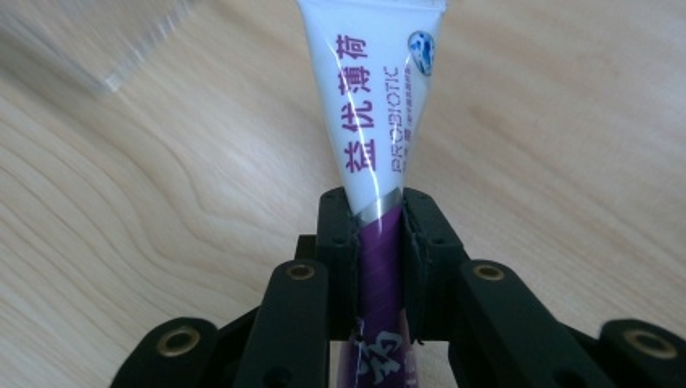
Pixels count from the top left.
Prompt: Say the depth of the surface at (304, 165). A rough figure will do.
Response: 16 cm

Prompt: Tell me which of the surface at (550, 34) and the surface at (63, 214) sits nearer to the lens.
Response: the surface at (63, 214)

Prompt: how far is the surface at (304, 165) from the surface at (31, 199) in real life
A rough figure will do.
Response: 12 cm

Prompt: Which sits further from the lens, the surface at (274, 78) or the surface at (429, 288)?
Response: the surface at (274, 78)

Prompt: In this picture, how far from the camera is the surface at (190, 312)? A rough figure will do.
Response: 14 cm

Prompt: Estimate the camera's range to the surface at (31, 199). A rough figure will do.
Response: 16 cm

